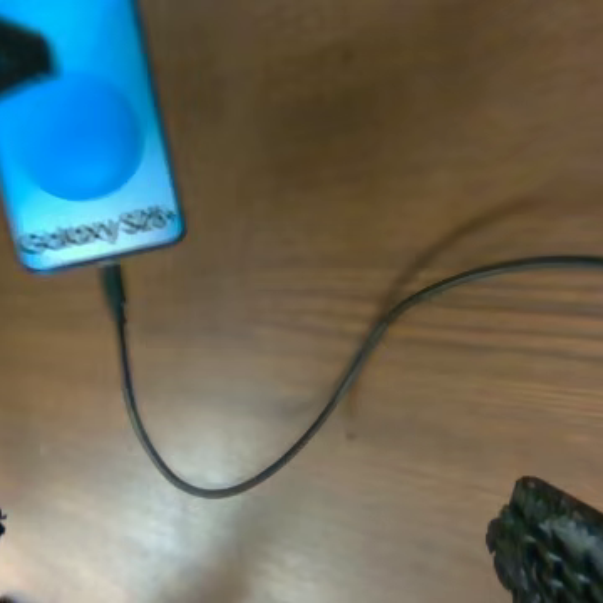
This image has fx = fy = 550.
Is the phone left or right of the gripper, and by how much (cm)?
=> left by 8.1 centimeters
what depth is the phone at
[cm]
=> roughly 24.6 centimeters
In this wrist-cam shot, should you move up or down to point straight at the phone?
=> up
